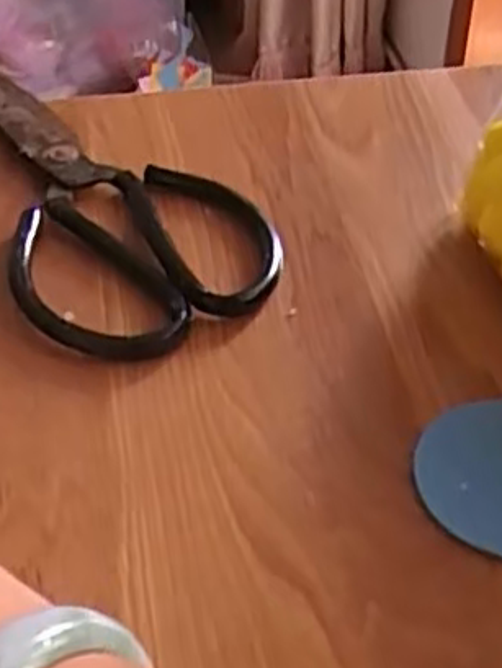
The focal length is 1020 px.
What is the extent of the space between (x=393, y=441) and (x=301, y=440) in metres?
0.03

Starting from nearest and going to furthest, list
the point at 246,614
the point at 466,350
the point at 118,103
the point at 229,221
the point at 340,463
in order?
the point at 246,614 → the point at 340,463 → the point at 466,350 → the point at 229,221 → the point at 118,103

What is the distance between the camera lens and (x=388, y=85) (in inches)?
18.73

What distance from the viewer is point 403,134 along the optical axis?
45.4cm

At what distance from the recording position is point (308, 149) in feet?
1.47

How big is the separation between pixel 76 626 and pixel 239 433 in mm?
120

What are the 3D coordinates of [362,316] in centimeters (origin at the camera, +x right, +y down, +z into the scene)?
(4.0, -0.7, 37.4)

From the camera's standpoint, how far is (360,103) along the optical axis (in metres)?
0.47

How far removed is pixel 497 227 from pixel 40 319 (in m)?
0.17

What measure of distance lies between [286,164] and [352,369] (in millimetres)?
116

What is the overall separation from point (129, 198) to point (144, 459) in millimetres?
132

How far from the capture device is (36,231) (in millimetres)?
397

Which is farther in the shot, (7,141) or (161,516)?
(7,141)

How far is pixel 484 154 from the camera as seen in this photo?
0.37m

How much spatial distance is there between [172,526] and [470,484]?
0.09m

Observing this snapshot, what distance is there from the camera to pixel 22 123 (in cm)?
44.5

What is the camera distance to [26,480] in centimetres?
32.9

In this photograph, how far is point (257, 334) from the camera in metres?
0.37

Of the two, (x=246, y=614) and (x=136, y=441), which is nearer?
(x=246, y=614)

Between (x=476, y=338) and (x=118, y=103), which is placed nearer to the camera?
(x=476, y=338)

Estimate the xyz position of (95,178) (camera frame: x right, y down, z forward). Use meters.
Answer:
(-0.065, -0.065, 0.420)

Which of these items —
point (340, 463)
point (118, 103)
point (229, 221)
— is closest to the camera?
point (340, 463)

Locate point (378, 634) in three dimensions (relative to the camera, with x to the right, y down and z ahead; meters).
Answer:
(0.034, 0.081, 0.292)
